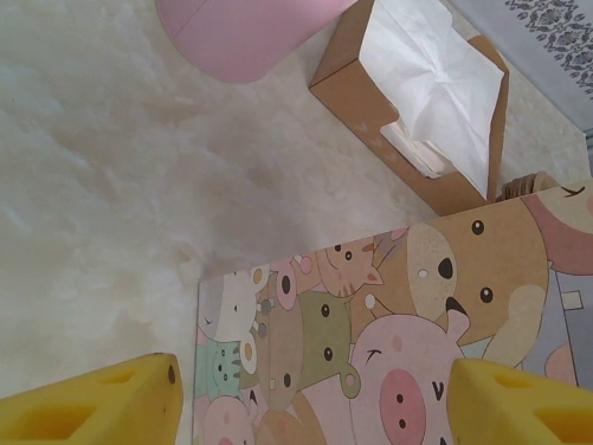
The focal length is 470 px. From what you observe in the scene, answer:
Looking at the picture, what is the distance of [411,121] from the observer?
406 mm

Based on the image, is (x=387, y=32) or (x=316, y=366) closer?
(x=316, y=366)

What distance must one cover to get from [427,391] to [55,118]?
0.786ft

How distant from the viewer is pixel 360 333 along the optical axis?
0.599 ft

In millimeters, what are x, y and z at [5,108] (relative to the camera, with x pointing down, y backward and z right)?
(-61, -249, -155)

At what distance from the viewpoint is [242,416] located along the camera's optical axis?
23.9 cm

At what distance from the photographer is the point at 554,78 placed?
77.7cm

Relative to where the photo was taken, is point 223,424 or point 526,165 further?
point 526,165

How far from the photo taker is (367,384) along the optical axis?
175mm

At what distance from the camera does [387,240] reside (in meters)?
0.178

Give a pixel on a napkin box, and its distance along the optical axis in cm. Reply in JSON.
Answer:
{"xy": [432, 97], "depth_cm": 43.7}

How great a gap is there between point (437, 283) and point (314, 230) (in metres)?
0.214

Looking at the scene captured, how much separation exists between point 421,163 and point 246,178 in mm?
174

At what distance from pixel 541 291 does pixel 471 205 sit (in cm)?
33.8

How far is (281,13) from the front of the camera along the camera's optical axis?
0.278 meters

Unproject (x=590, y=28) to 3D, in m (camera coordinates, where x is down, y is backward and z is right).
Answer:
(-0.292, -0.674, 0.444)

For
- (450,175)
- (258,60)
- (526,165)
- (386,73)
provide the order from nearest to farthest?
(258,60) < (386,73) < (450,175) < (526,165)

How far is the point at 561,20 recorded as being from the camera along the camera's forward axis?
66.6cm
